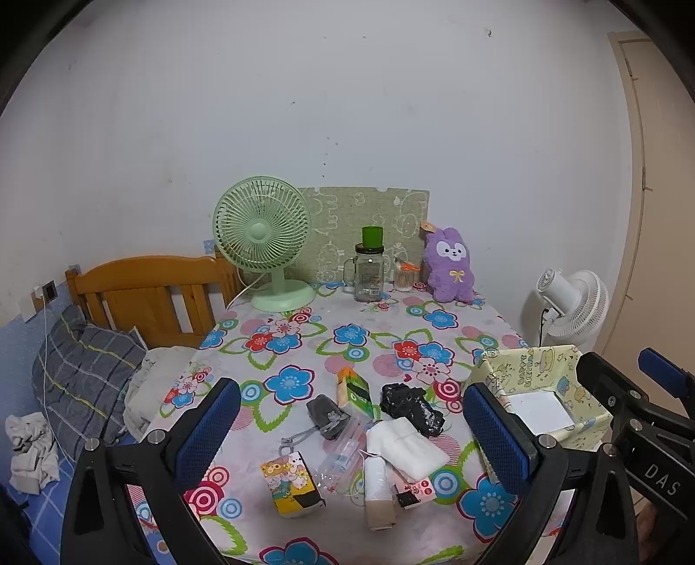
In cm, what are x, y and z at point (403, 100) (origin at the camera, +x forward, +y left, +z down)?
(57.7, -14.8, -56.8)

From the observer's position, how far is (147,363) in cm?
62.1

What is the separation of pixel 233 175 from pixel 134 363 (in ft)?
2.304

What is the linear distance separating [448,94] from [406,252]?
0.519 metres

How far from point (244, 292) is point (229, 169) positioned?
0.370m

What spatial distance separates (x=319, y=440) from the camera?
0.320 metres

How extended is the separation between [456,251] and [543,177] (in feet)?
1.533

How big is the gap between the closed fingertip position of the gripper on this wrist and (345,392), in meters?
0.223

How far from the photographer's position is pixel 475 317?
0.613m

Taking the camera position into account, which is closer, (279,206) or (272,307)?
(279,206)

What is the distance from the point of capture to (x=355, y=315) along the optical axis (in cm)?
62.5

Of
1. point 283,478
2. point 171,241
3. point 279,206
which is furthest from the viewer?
point 171,241

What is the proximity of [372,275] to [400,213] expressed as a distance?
8.78 inches

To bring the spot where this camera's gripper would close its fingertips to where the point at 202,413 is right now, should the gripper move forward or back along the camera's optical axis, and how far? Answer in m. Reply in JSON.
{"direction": "back", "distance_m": 0.053}

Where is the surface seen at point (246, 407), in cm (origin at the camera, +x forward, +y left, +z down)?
(36.6, 15.8, 15.8)

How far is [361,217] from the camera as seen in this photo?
735mm

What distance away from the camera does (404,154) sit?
65.3 cm

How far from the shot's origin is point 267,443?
30.9 cm

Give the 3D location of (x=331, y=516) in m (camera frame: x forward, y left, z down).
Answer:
(0.221, 0.020, 0.230)

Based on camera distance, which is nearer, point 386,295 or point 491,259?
point 386,295

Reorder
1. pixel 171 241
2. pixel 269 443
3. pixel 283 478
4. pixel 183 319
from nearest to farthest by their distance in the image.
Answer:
pixel 283 478, pixel 269 443, pixel 171 241, pixel 183 319

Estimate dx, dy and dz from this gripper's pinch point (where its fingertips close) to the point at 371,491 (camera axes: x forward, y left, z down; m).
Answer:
(0.107, -0.023, 0.168)

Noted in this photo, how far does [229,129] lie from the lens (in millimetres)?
593

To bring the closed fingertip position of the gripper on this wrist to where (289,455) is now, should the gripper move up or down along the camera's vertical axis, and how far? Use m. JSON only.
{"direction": "down", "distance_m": 0.143}

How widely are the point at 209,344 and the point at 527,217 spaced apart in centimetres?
100.0

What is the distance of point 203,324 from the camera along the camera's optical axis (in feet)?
2.707

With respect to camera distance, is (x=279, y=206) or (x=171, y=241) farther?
(x=171, y=241)
